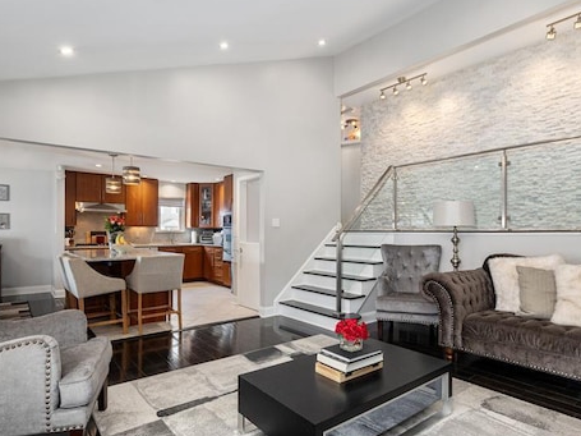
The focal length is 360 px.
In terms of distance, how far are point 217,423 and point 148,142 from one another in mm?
3313

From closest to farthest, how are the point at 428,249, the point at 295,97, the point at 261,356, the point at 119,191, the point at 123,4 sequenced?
the point at 123,4
the point at 261,356
the point at 428,249
the point at 295,97
the point at 119,191

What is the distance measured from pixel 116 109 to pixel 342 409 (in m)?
3.96

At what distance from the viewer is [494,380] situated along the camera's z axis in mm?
2880

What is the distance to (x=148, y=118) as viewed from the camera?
14.5ft

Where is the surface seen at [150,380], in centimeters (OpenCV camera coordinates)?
(-115, 134, 295)

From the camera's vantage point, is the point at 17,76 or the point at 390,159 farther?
the point at 390,159

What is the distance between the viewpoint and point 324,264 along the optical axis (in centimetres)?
556

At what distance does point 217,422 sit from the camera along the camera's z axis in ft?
7.43

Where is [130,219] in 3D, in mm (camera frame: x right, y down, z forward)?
(-3660, 47, 8448)

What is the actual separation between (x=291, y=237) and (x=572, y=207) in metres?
3.52

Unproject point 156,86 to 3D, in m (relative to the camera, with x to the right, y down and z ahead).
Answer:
(-1.61, -1.58, 4.51)

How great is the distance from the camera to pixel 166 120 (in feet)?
15.0

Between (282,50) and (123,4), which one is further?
(282,50)

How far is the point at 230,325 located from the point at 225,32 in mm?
3440

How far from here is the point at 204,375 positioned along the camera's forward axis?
3.04m

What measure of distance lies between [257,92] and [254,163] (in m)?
1.03

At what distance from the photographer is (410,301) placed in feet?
12.8

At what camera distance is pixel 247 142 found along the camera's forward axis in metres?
5.28

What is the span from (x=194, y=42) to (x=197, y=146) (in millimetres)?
1272

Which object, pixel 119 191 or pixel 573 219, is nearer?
pixel 573 219

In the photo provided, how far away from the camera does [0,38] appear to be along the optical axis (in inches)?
111

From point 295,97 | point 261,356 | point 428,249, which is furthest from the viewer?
point 295,97
